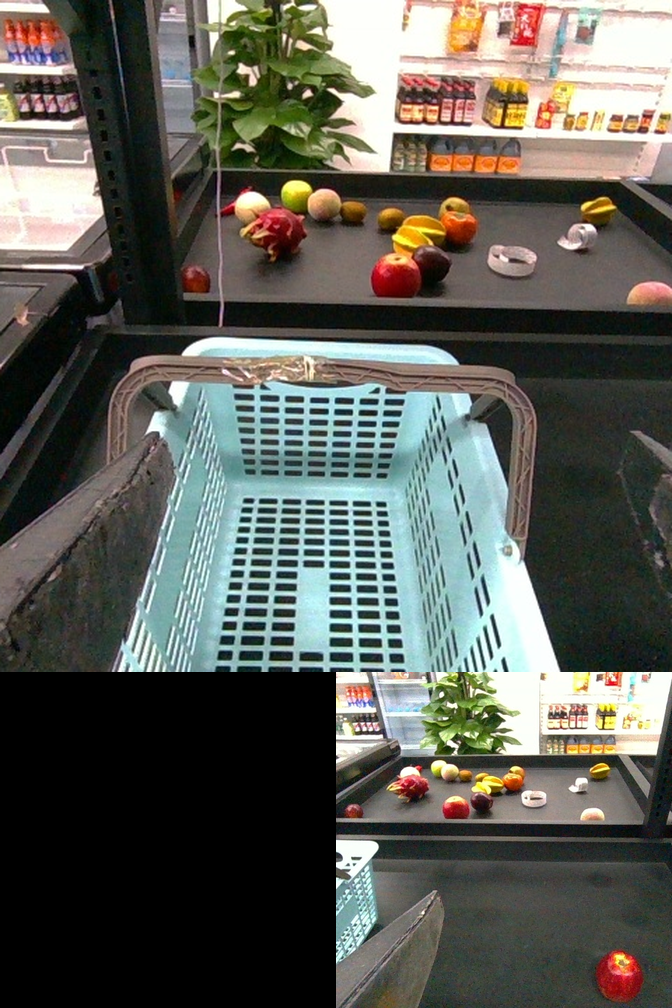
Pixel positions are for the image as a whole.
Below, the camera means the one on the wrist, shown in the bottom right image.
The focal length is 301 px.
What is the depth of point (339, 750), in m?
1.44
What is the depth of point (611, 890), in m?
0.75
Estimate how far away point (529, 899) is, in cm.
73.2
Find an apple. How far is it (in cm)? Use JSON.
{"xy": [620, 975], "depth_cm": 48.6}
